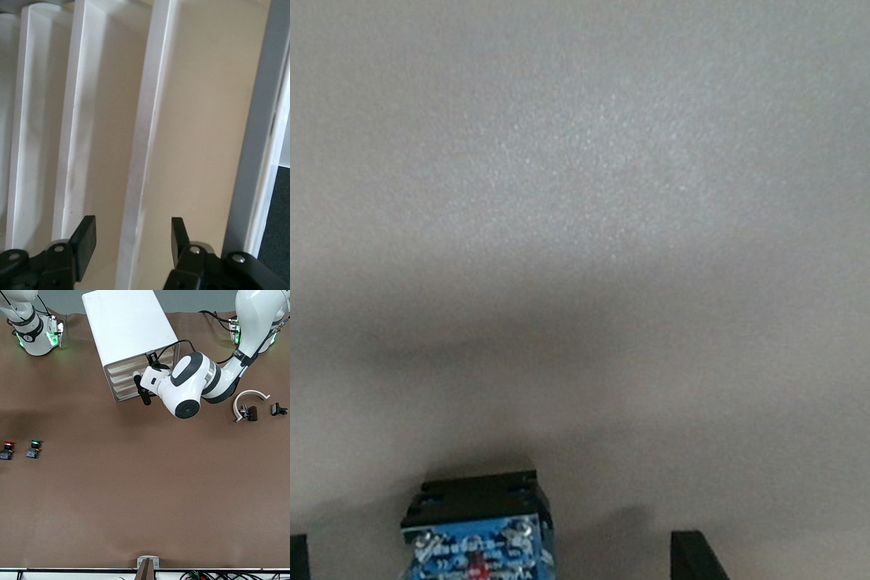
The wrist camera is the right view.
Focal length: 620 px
Prompt: Range to the yellow button located at (479,565)?
Options: 4.1 in | 2.9 in | 5.9 in
Response: 5.9 in

